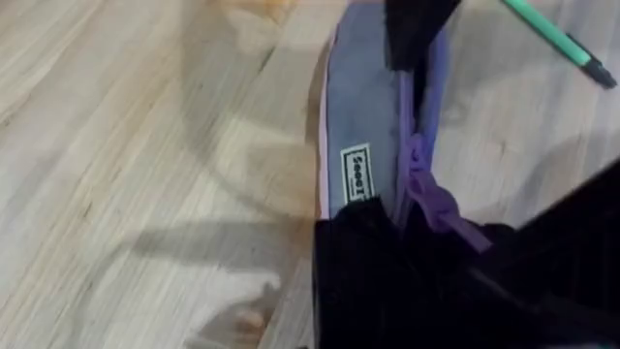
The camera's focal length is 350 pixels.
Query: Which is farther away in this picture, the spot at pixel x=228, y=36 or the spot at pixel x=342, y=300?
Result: For the spot at pixel x=228, y=36 versus the spot at pixel x=342, y=300, the deeper object is the spot at pixel x=228, y=36.
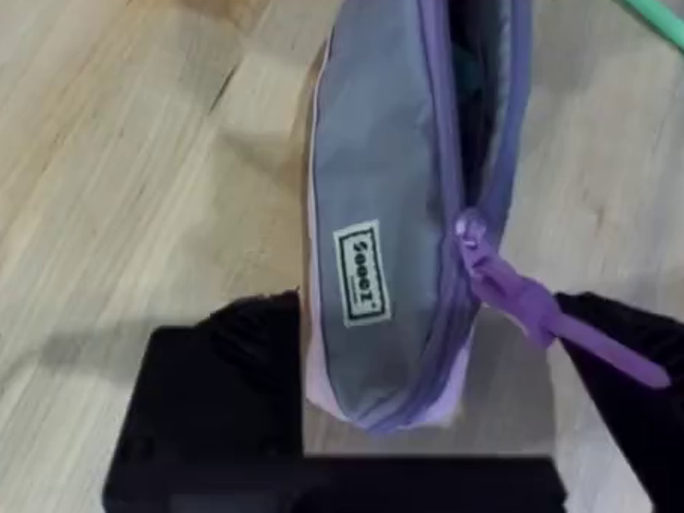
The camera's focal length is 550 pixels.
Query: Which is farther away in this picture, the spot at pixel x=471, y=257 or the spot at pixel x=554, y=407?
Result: For the spot at pixel x=471, y=257 versus the spot at pixel x=554, y=407, the deeper object is the spot at pixel x=554, y=407.
